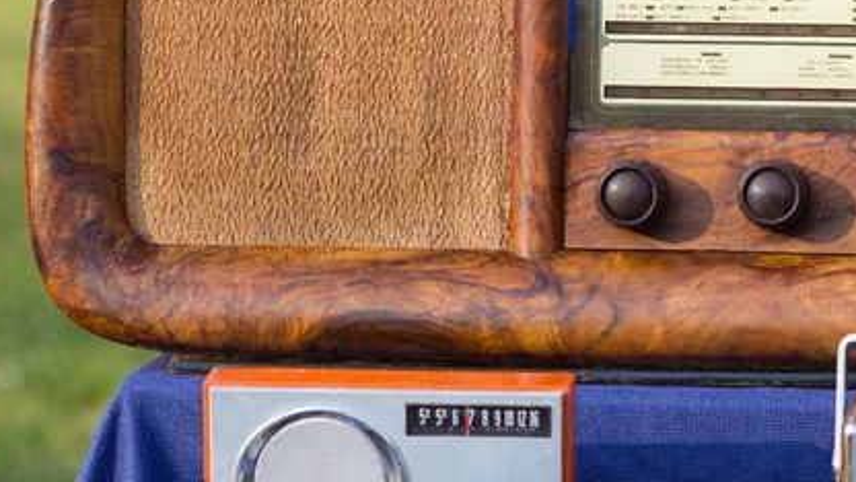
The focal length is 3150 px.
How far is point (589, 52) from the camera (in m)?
1.675
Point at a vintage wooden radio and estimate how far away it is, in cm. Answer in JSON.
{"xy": [554, 69], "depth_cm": 166.6}
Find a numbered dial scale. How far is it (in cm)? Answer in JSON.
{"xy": [774, 3], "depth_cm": 165.3}
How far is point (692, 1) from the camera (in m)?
1.659
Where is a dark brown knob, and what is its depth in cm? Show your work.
Position in the image: (632, 194)
Edges: (599, 209), (665, 180)
Apparent span = sqrt((665 - 599)**2 + (209 - 180)**2) = 72 px
Real span ~ 3.8 cm
Depth = focal length * real span / apparent span = 3150 * 3.8 / 72 = 166.2 cm
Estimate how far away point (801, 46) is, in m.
1.654
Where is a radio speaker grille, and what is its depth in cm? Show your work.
Position in the image: (319, 62)
Edges: (126, 58), (509, 66)
Apparent span = sqrt((509 - 126)**2 + (66 - 58)**2) = 383 px
Real span ~ 20.4 cm
Depth = focal length * real span / apparent span = 3150 * 20.4 / 383 = 167.8 cm
